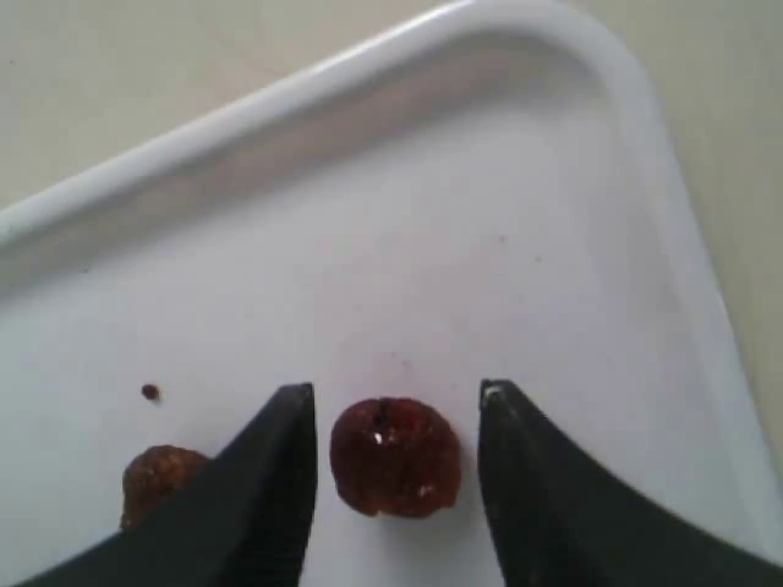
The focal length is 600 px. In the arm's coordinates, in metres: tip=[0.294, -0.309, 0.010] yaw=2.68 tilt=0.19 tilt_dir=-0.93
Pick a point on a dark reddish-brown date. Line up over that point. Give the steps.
Dark reddish-brown date: at (395, 455)
Where the gripper would land: (406, 399)
Offset right in the picture ≈ -0.001 m
Offset up in the picture ≈ -0.009 m
Picture right, in the arm's axes = (cos(yaw), sin(yaw)) = (cos(2.68), sin(2.68)) = (-0.895, 0.445)
Picture up, in the arm's axes = (-sin(yaw), cos(yaw)) = (-0.445, -0.895)
Move = offset right × picture right + offset up × picture up = -0.001 × (-0.895, 0.445) + (-0.009) × (-0.445, -0.895) = (0.005, 0.008) m
New position = tip + move = (0.294, -0.309) + (0.005, 0.008) = (0.299, -0.301) m
Length of the move = √(0.005² + 0.008²) = 0.009 m
Lined up before moving (within 0.02 m)? 0.009 < 0.02, so yes
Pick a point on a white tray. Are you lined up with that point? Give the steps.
White tray: at (489, 220)
Where the gripper would land: (406, 399)
Offset right in the picture ≈ 0.016 m
Offset up in the picture ≈ 0.037 m
Picture right, in the arm's axes = (cos(yaw), sin(yaw)) = (cos(2.68), sin(2.68)) = (-0.895, 0.445)
Picture up, in the arm's axes = (-sin(yaw), cos(yaw)) = (-0.445, -0.895)
Move = offset right × picture right + offset up × picture up = 0.016 × (-0.895, 0.445) + 0.037 × (-0.445, -0.895) = (-0.031, -0.026) m
New position = tip + move = (0.294, -0.309) + (-0.031, -0.026) = (0.263, -0.335) m
Length of the move = √((-0.031)² + (-0.026)²) = 0.040 m
Lined up (within 0.02 m)? 0.040 ≥ 0.02, so no
